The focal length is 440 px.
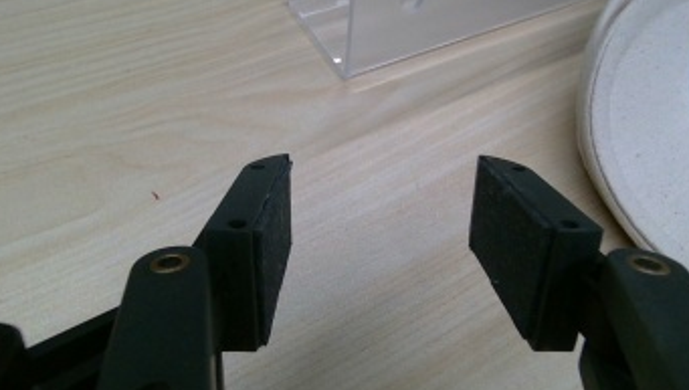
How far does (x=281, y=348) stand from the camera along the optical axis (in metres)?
0.13

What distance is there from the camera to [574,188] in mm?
171

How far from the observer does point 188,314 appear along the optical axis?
2.41 inches

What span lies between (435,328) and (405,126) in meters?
0.08

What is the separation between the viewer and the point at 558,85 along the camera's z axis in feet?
0.66

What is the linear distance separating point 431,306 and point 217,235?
88 mm

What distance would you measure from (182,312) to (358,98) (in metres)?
0.14

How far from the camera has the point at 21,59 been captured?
0.19 meters

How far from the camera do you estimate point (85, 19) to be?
20.6 centimetres

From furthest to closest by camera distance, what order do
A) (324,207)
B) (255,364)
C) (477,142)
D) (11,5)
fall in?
(11,5), (477,142), (324,207), (255,364)

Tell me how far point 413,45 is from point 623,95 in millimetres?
88

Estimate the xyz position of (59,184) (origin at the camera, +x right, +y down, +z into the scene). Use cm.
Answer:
(-10.2, -0.4, 15.8)

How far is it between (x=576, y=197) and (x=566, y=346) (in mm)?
102

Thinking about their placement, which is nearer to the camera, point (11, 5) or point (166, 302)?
point (166, 302)

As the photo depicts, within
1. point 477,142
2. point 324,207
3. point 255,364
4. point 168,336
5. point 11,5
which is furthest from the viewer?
point 11,5

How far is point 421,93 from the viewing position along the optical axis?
0.634ft

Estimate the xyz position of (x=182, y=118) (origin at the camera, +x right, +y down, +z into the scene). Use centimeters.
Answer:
(-6.5, -3.1, 17.8)

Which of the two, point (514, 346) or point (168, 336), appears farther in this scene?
point (514, 346)

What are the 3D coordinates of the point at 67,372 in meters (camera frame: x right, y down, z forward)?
(-0.041, 0.026, 0.065)

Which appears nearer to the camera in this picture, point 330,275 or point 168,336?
point 168,336

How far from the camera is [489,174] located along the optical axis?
9.7cm

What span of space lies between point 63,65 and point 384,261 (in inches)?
6.33

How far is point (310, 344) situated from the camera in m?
0.13
